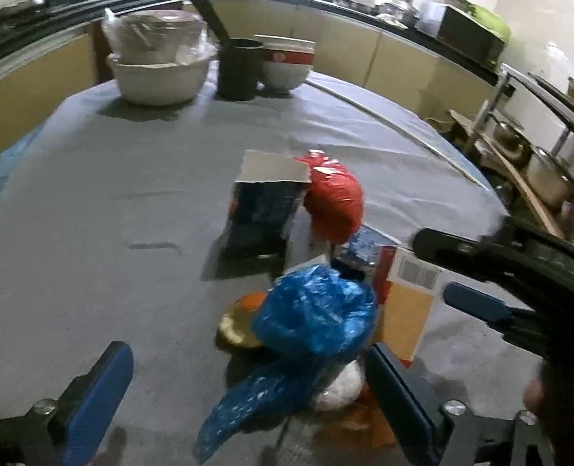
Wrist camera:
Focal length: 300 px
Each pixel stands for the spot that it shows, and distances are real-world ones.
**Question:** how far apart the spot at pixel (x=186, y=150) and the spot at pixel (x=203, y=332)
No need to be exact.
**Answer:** approximately 24 centimeters

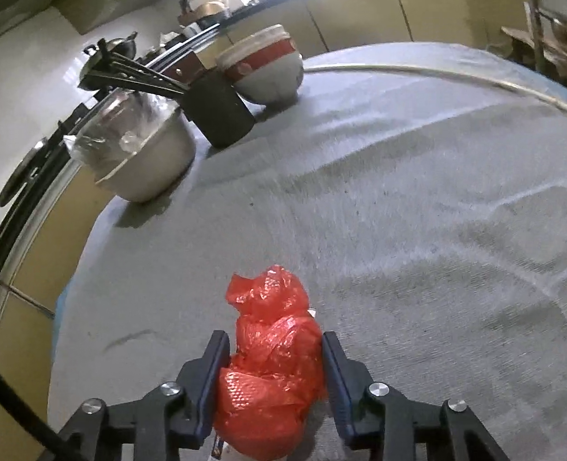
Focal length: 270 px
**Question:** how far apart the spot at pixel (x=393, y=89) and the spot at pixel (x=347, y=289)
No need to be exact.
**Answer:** approximately 27 centimeters

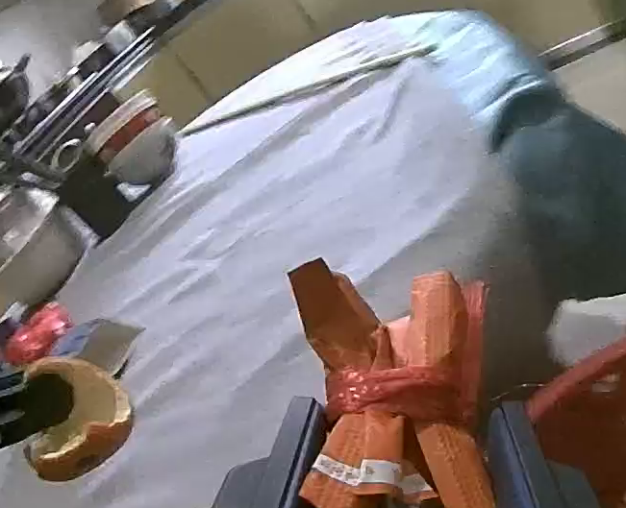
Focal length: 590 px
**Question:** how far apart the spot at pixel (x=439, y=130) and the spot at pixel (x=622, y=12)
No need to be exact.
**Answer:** approximately 147 centimeters

